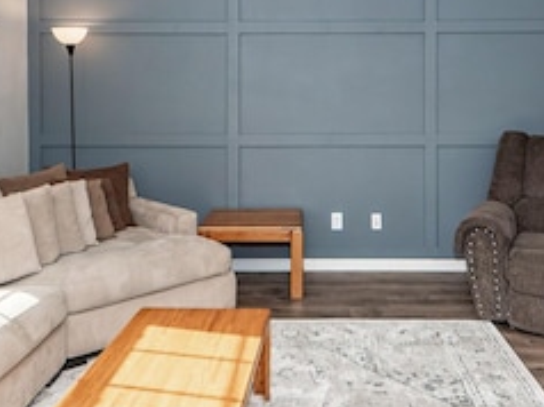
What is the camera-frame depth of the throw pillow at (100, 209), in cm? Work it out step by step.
Edges: (92, 178), (106, 240)
Actual span parallel to the image plane ~ 36.3 cm
Apparent span = sqrt((106 - 92)**2 + (240 - 178)**2) = 64 px
Focal length ~ 690 px
Distance from the camera = focal length * actual span / apparent span = 690 * 36.3 / 64 = 391.4 cm
